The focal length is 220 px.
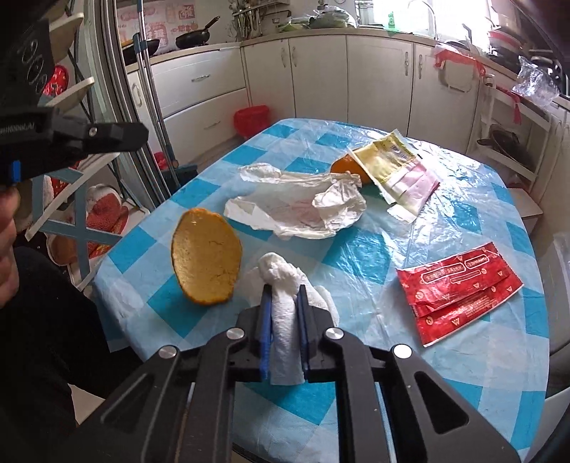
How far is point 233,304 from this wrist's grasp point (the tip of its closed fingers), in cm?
5.2

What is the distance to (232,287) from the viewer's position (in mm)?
163

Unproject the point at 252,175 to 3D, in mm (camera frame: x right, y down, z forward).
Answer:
(-39, -75, 247)

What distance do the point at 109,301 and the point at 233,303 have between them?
0.134 metres

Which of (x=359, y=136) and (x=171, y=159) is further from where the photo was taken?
(x=171, y=159)

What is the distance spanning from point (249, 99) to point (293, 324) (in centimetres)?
167.0

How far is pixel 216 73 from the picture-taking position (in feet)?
3.423

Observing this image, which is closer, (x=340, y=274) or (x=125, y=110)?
(x=340, y=274)

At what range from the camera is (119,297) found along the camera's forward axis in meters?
0.162

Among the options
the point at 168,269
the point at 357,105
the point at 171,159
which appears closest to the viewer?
the point at 168,269

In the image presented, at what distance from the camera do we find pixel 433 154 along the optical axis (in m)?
0.305

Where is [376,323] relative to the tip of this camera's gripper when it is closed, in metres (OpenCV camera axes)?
(0.063, 0.023, 0.007)

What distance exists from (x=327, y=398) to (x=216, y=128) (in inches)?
58.49

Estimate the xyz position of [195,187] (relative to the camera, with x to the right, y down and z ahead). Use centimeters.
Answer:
(-12.6, -7.3, 28.3)

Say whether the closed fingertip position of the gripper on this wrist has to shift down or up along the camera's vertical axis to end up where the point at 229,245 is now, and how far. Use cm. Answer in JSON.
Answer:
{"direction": "up", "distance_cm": 3.2}

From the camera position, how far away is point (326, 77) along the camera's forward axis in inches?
39.68

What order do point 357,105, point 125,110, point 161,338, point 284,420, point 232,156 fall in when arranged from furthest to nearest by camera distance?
point 357,105, point 125,110, point 232,156, point 161,338, point 284,420

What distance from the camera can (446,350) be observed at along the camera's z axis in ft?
0.358

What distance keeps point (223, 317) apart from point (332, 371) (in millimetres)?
108

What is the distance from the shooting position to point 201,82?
99.5 cm

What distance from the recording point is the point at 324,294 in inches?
5.69

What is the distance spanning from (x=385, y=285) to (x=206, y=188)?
0.244m

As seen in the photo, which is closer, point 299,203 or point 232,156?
point 299,203

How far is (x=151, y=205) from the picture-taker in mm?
595

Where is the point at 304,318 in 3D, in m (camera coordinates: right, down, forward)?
(0.008, 0.034, 0.088)

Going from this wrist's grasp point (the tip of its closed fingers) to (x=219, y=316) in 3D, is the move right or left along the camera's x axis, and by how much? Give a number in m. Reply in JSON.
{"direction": "left", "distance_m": 0.050}

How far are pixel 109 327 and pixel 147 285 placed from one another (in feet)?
0.330
